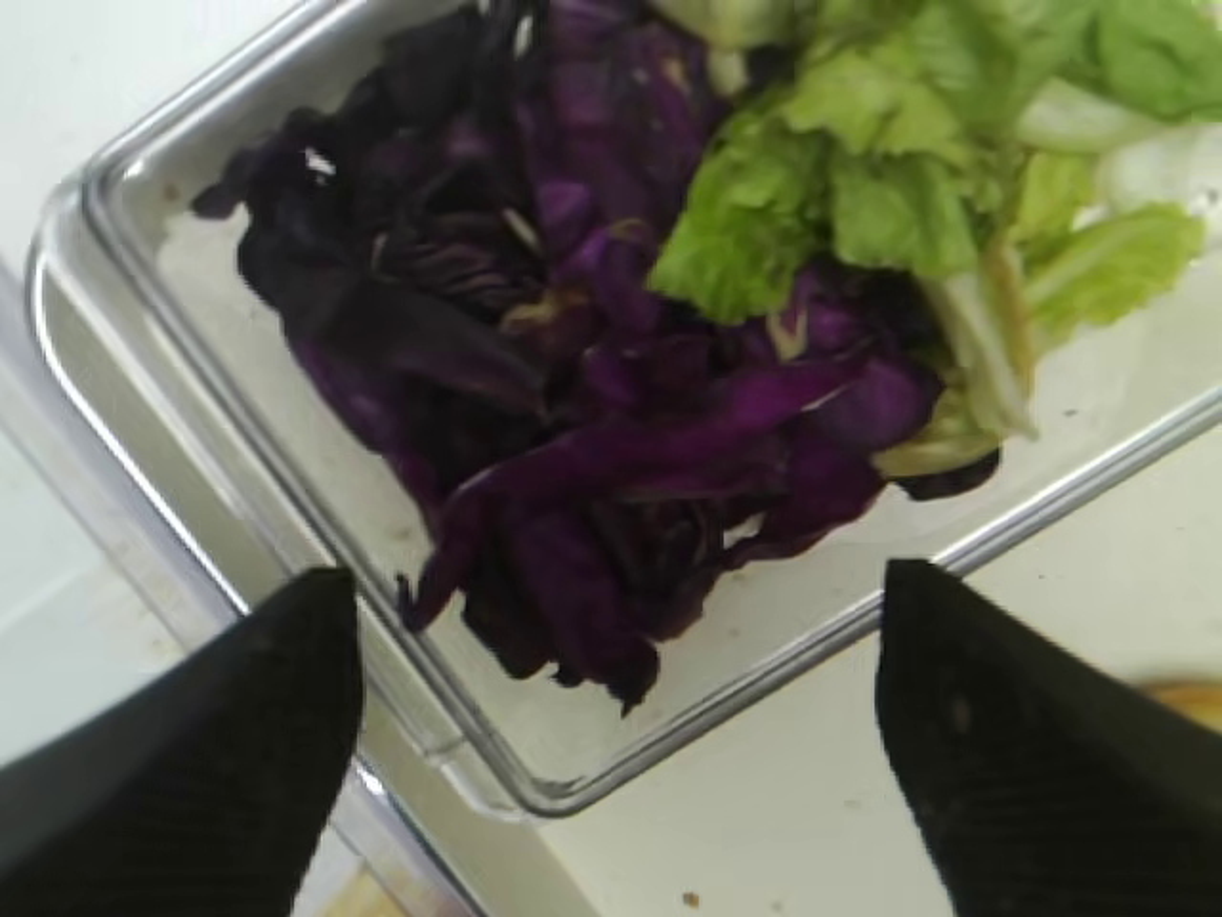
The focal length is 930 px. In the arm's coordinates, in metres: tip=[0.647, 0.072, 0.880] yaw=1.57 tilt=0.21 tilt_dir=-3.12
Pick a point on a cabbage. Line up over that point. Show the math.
Cabbage: pixel (590, 438)
Going straight down, the gripper lands at: (617, 511)
Error right in the picture ≈ -0.005 m
Error up in the picture ≈ 0.016 m
Picture right, in the arm's axes = (cos(yaw), sin(yaw)) = (cos(1.57), sin(1.57)) = (0.001, 1.000)
Picture up, in the arm's axes = (-sin(yaw), cos(yaw)) = (-1.000, 0.001)
Move = error right × picture right + error up × picture up = -0.005 × (0.001, 1.000) + 0.016 × (-1.000, 0.001) = (-0.016, -0.005) m
Target = tip + move = (0.647, 0.072) + (-0.016, -0.005) = (0.631, 0.067) m
Length of the move = √((-0.016)² + (-0.005)²) = 0.017 m
Already lined up (within 0.02 m)? 0.017 < 0.02, so yes
